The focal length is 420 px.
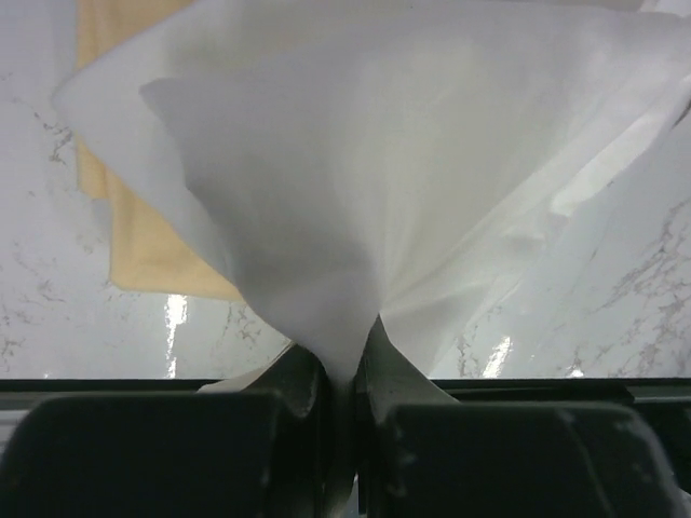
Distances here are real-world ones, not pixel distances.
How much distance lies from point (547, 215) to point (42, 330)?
0.41 metres

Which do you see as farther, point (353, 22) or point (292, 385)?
point (353, 22)

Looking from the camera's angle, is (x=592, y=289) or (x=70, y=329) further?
(x=592, y=289)

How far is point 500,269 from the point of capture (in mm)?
382

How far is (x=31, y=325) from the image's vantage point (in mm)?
313

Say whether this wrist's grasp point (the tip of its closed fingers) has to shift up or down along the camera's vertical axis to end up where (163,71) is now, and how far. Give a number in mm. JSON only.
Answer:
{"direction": "up", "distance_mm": 120}

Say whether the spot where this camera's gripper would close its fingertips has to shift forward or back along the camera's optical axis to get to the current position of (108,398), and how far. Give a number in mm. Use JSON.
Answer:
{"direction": "back", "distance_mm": 115}

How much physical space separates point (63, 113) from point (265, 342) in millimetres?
223

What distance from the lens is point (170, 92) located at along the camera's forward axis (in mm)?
224

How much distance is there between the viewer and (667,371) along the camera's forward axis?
0.54m

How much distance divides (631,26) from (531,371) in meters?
0.34

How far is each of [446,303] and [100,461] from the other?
376 millimetres

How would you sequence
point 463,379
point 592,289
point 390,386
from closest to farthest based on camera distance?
point 390,386, point 592,289, point 463,379

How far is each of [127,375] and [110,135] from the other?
0.22 metres

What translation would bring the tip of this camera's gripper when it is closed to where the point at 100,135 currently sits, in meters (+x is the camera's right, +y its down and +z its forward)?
(-0.131, -0.085, 0.073)

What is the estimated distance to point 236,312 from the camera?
1.130 feet

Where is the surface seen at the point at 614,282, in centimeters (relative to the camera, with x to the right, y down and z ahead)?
(26.1, 2.1, 41.6)

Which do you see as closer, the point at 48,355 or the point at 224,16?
the point at 224,16

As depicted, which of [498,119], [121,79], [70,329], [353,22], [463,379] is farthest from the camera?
[463,379]

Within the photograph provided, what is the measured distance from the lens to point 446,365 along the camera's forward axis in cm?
43.8

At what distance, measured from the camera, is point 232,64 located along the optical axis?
9.04 inches

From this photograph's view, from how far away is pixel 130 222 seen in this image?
232 mm

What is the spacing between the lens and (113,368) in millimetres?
352

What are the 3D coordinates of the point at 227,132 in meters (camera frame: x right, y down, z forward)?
(-0.063, -0.065, 0.213)

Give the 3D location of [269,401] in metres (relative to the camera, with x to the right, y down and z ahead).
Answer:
(-0.007, 0.012, 0.035)

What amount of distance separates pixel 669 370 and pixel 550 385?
0.574 ft

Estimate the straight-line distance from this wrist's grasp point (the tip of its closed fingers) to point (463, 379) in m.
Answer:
0.35
